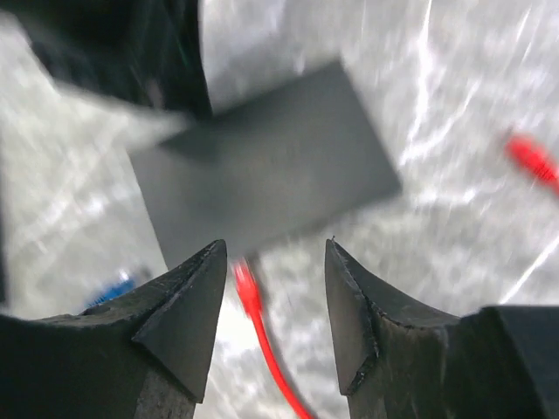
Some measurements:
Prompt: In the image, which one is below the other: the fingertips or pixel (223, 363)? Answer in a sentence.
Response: Pixel (223, 363) appears below the fingertips in the image.

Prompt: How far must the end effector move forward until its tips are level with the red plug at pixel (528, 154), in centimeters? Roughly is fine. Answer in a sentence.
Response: The red plug at pixel (528, 154) lies ahead of the gripper tips, along the gripper axis, by 9 centimeters.

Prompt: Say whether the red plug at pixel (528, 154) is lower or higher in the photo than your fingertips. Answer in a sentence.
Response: In the photo, the red plug at pixel (528, 154) appears higher than the fingertips.

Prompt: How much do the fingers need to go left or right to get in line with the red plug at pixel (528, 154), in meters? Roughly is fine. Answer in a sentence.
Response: Measured sideways from the fingers, the position of the red plug at pixel (528, 154) is 0.16 meters right.

